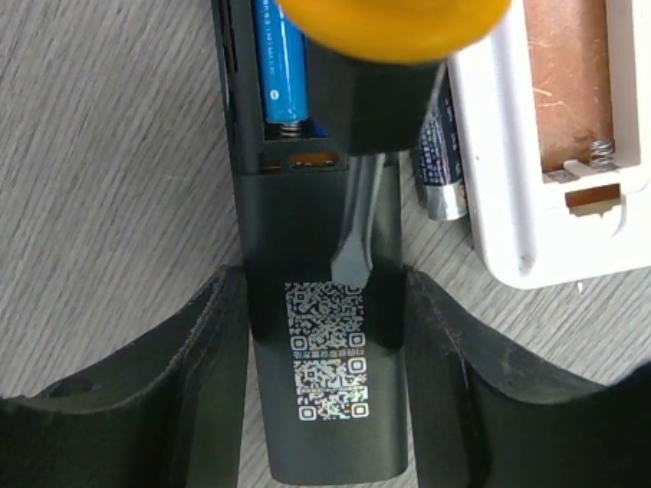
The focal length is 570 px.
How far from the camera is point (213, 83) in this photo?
0.134m

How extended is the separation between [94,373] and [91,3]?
0.090m

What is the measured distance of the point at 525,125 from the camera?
117mm

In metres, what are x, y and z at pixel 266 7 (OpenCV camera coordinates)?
(-0.012, -0.050, 0.116)

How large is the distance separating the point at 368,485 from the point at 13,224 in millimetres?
128

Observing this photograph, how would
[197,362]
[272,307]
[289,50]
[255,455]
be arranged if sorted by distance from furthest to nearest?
[255,455], [272,307], [289,50], [197,362]

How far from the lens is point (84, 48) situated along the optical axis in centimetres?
13.2

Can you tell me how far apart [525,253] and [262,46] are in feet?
0.247

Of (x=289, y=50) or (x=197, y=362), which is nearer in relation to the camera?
(x=197, y=362)

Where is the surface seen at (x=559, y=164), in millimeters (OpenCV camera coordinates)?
(55, -19, 130)

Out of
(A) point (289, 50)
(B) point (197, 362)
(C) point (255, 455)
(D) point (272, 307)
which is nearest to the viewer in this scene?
(B) point (197, 362)

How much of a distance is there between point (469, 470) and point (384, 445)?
3.04 inches

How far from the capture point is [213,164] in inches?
5.56

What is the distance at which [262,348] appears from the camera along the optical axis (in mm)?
144

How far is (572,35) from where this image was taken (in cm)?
11.8

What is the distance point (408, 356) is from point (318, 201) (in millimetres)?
42

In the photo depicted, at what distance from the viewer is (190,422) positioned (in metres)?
0.084

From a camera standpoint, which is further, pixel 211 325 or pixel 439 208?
pixel 439 208

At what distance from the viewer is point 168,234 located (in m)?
0.149

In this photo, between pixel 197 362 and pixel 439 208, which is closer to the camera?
pixel 197 362

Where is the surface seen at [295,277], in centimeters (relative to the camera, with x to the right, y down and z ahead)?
(-0.7, 0.8, 13.6)

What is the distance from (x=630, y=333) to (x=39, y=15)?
0.173 metres

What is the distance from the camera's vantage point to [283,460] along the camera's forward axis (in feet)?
0.511
